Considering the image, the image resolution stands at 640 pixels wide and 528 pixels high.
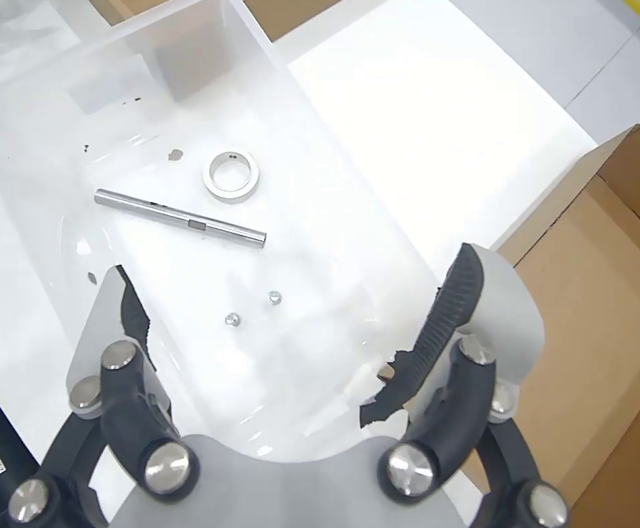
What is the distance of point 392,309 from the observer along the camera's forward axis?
0.299 meters

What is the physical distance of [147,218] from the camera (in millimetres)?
276

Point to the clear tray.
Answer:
(231, 6)

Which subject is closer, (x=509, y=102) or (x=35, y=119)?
(x=35, y=119)

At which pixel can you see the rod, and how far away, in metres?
[181, 216], 0.272 metres

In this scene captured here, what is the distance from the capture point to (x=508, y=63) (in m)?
0.360

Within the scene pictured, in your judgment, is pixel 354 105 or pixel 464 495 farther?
pixel 354 105

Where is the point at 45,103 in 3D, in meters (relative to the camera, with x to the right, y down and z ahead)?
(-0.200, -0.114, 0.205)

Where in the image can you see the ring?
[231,178]

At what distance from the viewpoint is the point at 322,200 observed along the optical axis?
0.994 ft

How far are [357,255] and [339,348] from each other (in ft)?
0.269

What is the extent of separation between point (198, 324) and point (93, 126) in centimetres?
18.9

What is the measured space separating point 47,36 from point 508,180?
1.686ft

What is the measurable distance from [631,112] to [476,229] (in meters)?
1.394

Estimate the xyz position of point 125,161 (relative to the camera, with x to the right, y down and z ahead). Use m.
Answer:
(-0.182, -0.091, 0.279)

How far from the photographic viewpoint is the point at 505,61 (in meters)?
0.359

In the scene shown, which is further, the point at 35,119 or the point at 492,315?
the point at 35,119

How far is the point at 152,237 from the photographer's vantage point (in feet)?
0.899

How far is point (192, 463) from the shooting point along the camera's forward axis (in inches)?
2.27

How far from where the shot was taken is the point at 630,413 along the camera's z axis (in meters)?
0.310
